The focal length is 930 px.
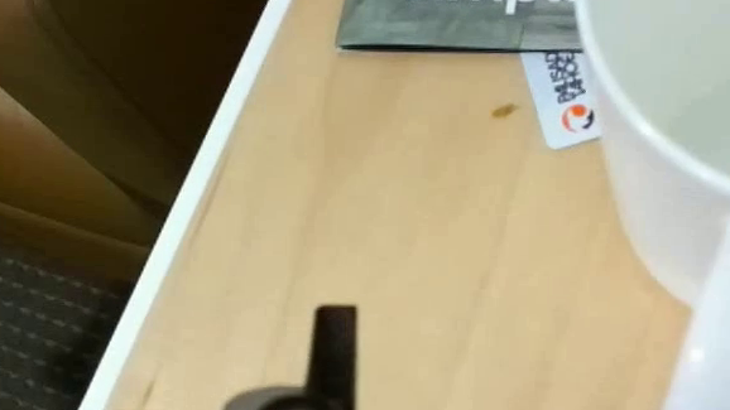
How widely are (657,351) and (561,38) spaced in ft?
0.30

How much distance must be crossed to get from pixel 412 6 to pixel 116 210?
459 millimetres

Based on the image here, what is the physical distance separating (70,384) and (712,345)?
1057mm

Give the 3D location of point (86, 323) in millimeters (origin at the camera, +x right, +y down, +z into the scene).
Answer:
(-335, 144, 1118)

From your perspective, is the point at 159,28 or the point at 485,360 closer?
the point at 485,360

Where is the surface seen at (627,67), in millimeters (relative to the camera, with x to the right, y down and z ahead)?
(50, -26, 178)

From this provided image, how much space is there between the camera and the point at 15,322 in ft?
3.78

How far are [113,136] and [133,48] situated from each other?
0.06 meters

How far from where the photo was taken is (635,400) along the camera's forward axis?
0.21 m

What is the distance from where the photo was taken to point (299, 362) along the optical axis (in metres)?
0.24

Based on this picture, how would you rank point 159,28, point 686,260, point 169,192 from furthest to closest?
1. point 169,192
2. point 159,28
3. point 686,260

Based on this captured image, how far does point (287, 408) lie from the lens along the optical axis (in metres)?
0.12

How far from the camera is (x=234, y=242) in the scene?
25.9 centimetres

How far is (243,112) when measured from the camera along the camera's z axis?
277mm

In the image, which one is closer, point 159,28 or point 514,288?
point 514,288

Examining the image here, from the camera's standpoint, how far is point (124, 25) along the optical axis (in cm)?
39.5

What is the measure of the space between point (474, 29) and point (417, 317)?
0.283 feet

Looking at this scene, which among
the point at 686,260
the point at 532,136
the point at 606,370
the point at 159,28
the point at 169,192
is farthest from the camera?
the point at 169,192

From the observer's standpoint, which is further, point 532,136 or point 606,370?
point 532,136

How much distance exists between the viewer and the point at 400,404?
0.747ft

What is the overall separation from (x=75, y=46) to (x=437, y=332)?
0.22 metres

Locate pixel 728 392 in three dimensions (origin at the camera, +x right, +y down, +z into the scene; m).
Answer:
(0.054, 0.028, 0.136)

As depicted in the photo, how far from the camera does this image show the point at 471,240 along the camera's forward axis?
9.46 inches
